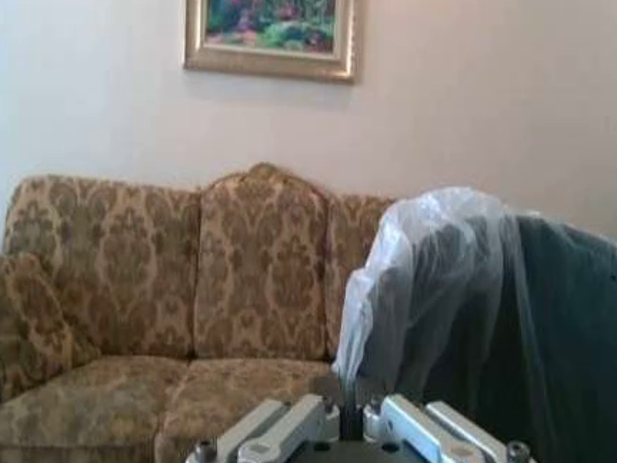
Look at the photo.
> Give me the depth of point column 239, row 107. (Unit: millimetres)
Approx. 2144 millimetres.
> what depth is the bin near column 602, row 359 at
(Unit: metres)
Approx. 0.257 metres.
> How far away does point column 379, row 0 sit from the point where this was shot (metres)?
Approx. 2.182 metres.
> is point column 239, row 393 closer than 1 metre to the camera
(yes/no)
No.
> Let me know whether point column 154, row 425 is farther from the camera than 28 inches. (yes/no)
Yes.
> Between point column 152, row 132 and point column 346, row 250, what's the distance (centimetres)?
Approx. 97.3 centimetres.
